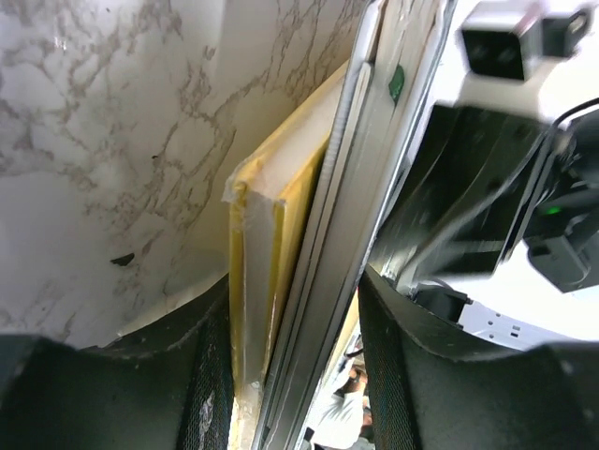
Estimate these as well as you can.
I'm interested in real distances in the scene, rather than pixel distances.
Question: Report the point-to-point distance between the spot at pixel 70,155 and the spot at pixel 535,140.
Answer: 23 cm

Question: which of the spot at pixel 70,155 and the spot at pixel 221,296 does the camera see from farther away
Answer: The spot at pixel 221,296

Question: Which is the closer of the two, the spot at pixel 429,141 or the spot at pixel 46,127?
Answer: The spot at pixel 46,127

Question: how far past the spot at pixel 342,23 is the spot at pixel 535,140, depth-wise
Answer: 7 cm

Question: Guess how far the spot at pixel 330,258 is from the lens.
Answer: 11 cm

